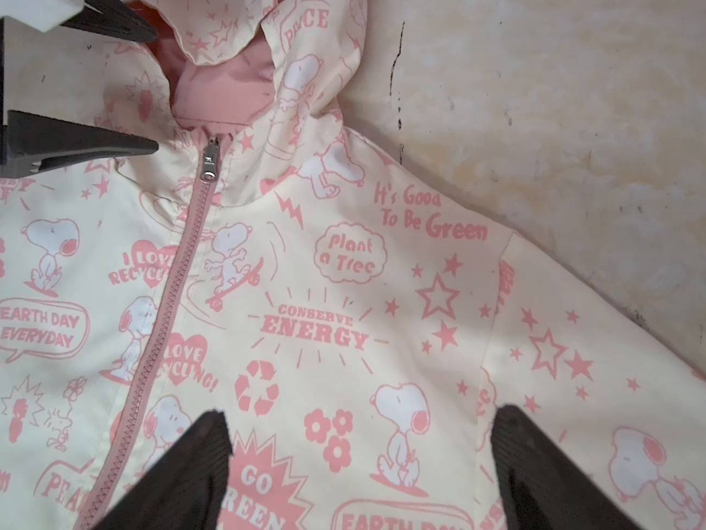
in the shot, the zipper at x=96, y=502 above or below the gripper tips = Below.
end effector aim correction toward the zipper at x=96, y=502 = 16 cm to the left; 14 cm down.
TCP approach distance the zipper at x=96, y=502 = 6 cm.
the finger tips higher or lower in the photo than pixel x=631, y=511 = Higher.
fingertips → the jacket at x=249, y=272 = 17 cm.
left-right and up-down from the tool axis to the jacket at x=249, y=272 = 7 cm to the left; 5 cm down.
